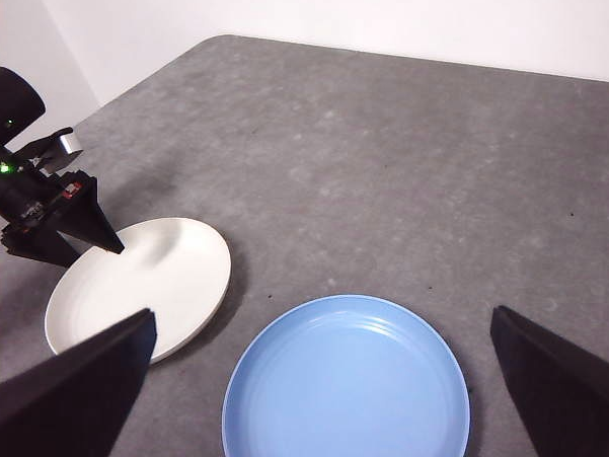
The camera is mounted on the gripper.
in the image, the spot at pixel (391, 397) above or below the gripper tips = Below.
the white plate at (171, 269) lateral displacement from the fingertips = Left by 173 millimetres.
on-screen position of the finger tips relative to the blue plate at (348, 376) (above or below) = Above.
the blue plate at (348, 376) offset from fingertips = Right by 21 millimetres; down by 208 millimetres; forward by 219 millimetres.
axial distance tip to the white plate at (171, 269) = 359 millimetres.
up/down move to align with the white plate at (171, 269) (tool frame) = Down by 177 millimetres.
